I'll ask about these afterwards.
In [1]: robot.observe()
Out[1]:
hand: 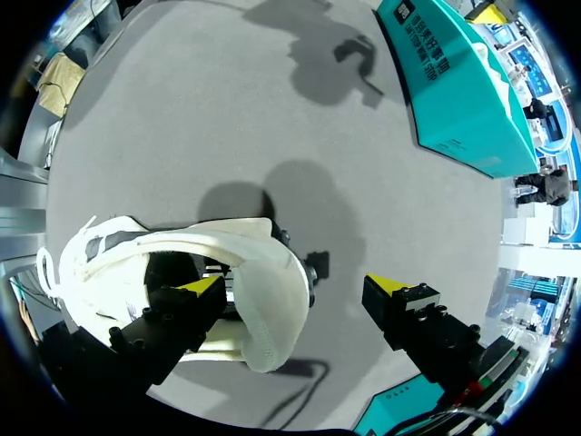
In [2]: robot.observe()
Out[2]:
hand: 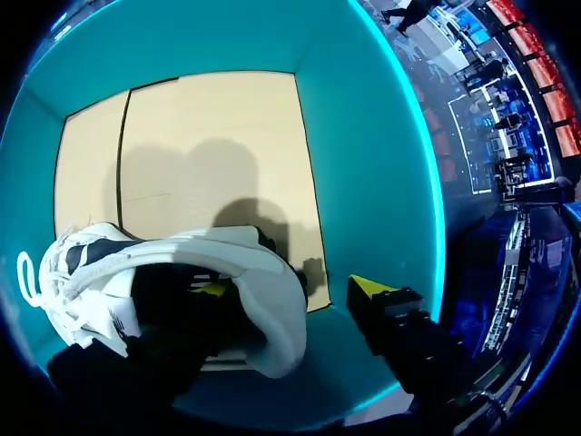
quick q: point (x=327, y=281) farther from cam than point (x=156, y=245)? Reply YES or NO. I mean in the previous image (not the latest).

YES

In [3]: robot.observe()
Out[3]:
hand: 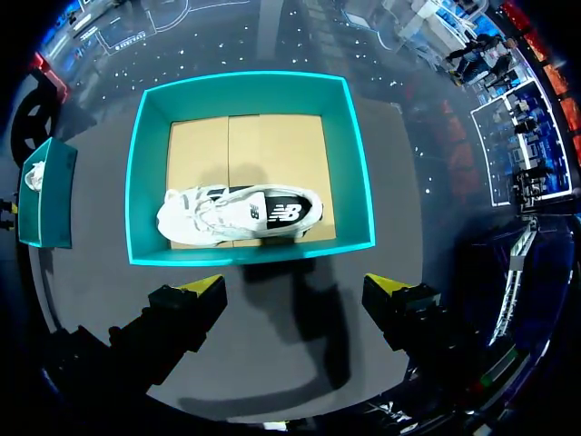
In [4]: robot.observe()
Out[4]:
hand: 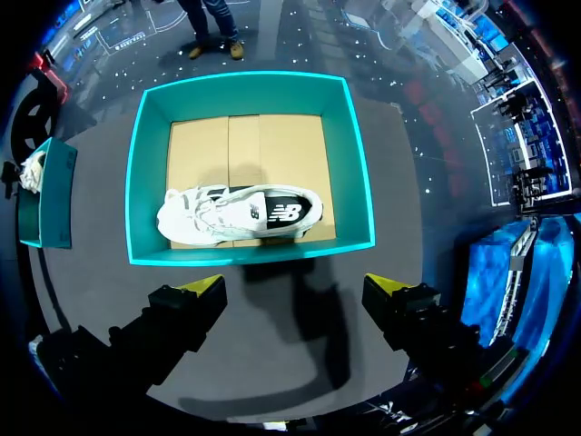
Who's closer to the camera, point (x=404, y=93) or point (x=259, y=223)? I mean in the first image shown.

point (x=259, y=223)

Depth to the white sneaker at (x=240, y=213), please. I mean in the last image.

10.7 inches

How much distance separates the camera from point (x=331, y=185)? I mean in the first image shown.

7.4 inches

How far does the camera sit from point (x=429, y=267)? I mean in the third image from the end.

3.1 inches

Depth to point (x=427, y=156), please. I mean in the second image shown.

2.9 inches

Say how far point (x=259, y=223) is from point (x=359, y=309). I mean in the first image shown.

5.7 inches

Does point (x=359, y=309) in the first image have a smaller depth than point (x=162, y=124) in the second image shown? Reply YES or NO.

NO

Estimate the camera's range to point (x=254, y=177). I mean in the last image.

14.9 inches

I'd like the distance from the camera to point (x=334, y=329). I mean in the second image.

5.9 inches

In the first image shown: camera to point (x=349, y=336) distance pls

7.3 inches

